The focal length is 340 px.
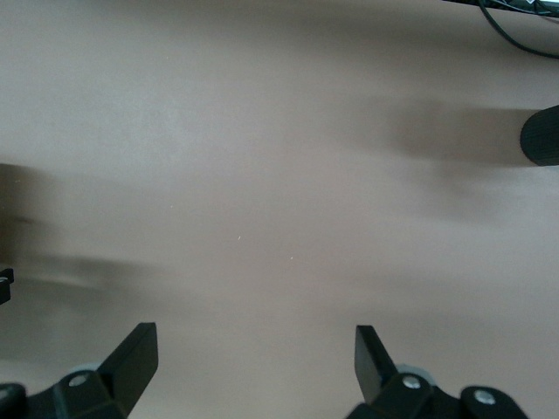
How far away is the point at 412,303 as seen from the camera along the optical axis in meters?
0.60

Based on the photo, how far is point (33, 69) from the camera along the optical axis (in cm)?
58.3

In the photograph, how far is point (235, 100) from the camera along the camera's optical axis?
57.9 centimetres

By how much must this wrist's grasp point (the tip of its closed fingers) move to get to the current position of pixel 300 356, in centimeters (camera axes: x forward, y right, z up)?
(44.8, 4.4, -20.5)

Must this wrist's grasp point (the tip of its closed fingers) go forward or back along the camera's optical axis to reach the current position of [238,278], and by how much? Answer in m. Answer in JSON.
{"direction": "forward", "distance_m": 0.439}

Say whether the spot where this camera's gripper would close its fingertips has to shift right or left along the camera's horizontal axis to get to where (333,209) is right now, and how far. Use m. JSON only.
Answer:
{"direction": "right", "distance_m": 0.100}

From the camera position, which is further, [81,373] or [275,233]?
[275,233]

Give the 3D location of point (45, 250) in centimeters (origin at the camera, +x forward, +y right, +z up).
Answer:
(60.8, -42.8, -7.3)

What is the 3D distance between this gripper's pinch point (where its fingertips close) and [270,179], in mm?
439

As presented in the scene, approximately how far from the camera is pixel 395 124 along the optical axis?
57.5 cm

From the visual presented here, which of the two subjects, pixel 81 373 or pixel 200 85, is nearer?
pixel 81 373

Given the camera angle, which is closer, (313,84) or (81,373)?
(81,373)

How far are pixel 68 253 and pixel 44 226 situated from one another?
64 millimetres

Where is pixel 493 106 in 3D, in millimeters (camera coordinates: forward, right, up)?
(568, 359, 177)

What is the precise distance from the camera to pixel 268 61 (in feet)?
1.88

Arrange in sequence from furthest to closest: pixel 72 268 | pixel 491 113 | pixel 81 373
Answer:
1. pixel 72 268
2. pixel 491 113
3. pixel 81 373

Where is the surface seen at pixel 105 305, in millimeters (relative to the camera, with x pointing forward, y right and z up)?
(614, -323, -174)

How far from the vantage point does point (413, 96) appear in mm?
570

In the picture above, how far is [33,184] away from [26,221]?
2.69 inches

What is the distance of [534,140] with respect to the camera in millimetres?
532

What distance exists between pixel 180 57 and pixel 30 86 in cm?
27.1

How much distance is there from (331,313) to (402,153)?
12.11 inches

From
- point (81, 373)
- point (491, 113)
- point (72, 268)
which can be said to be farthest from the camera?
point (72, 268)

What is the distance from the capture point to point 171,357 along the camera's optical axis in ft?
2.03

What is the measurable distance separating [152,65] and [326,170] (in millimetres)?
349

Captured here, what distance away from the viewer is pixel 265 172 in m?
0.59

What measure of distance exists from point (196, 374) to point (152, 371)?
53.5 cm
